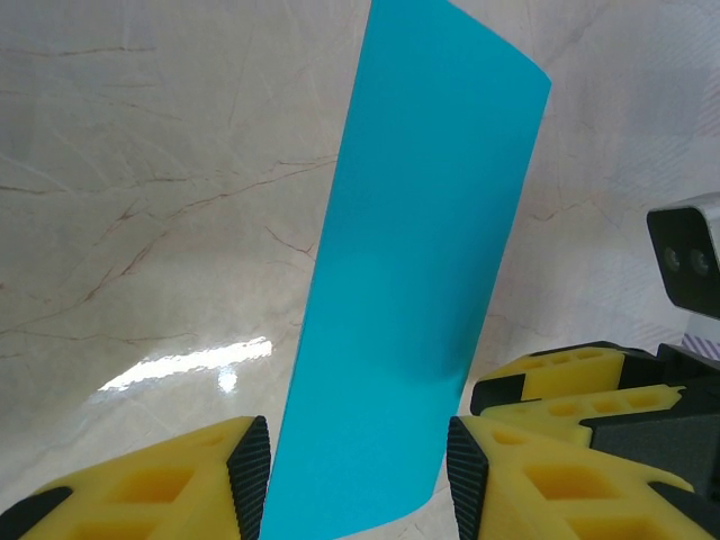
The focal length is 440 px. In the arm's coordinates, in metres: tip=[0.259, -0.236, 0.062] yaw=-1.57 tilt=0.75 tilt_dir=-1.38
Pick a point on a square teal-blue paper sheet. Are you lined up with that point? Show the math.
Square teal-blue paper sheet: pixel (448, 101)
Spot straight below the gripper: (247, 360)
Gap right in the picture ~ 0.081 m
Gap up in the picture ~ 0.069 m
Picture right, in the arm's axes = (cos(yaw), sin(yaw)) = (cos(-1.57), sin(-1.57)) = (0.001, -1.000)
Picture up, in the arm's axes = (-sin(yaw), cos(yaw)) = (1.000, 0.001)
Move = gap right * picture right + gap up * picture up = 0.081 * (0.001, -1.000) + 0.069 * (1.000, 0.001) = (0.069, -0.081) m
Target = tip + move = (0.259, -0.236) + (0.069, -0.081) = (0.328, -0.317) m
Distance to move = sqrt(0.069**2 + (-0.081)**2) = 0.106 m
Lined up (within 0.02 m)? 0.106 >= 0.02, so no
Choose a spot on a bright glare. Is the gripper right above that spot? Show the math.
Bright glare: pixel (221, 357)
Spot straight below the gripper: (247, 360)
Gap right in the picture ~ -0.007 m
Gap up in the picture ~ 0.003 m
Picture right, in the arm's axes = (cos(yaw), sin(yaw)) = (cos(-1.57), sin(-1.57)) = (0.001, -1.000)
Picture up, in the arm's axes = (-sin(yaw), cos(yaw)) = (1.000, 0.001)
Move = gap right * picture right + gap up * picture up = -0.007 * (0.001, -1.000) + 0.003 * (1.000, 0.001) = (0.003, 0.007) m
Target = tip + move = (0.259, -0.236) + (0.003, 0.007) = (0.262, -0.229) m
Distance to move = sqrt(0.003**2 + 0.007**2) = 0.008 m
Lined up (within 0.02 m)? 0.008 < 0.02, so yes
